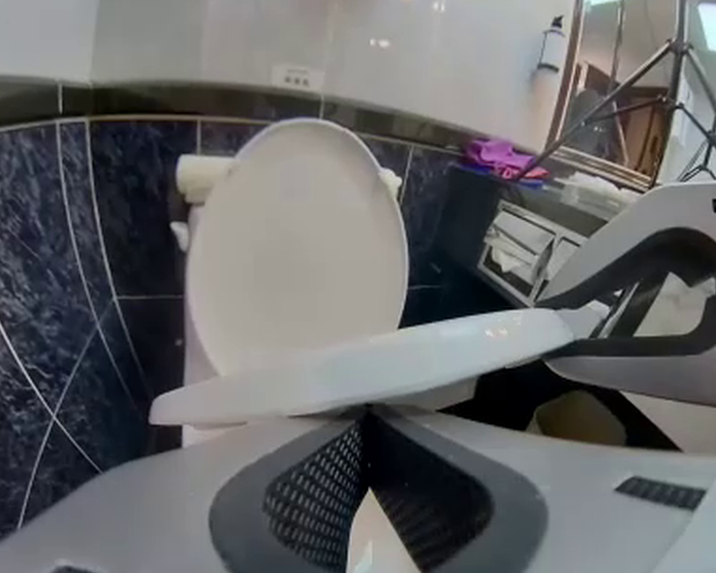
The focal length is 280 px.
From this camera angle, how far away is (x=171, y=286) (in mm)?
610

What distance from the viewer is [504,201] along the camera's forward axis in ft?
1.742

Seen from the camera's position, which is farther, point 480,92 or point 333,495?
point 480,92

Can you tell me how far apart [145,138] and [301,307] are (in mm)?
445

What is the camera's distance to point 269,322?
444 mm

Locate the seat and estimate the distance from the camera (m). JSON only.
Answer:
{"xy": [389, 359], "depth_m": 0.091}

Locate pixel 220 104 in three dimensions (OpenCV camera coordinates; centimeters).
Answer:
(-26.2, -33.9, 44.3)

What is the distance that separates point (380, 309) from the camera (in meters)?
0.506

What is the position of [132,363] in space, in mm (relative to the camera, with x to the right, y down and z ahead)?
(-607, 219, 649)

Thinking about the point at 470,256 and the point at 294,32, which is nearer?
the point at 294,32

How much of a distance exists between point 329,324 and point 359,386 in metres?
0.394

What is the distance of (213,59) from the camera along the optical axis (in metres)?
0.393

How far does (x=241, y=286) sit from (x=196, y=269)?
70 mm

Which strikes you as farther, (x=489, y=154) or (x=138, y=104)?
(x=489, y=154)

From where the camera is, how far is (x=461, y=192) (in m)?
0.649

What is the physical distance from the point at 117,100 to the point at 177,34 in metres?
0.166

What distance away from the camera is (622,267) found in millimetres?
104

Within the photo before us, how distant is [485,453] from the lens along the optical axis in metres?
0.071
